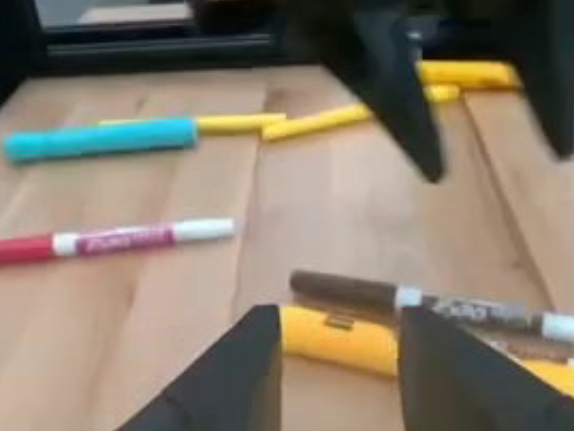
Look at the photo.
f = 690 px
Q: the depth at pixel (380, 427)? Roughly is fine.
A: 10 in
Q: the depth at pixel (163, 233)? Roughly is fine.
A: 14 in
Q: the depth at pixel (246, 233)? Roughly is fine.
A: 14 in
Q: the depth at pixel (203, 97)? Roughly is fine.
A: 20 in
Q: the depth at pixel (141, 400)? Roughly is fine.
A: 10 in
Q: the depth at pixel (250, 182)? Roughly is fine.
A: 16 in
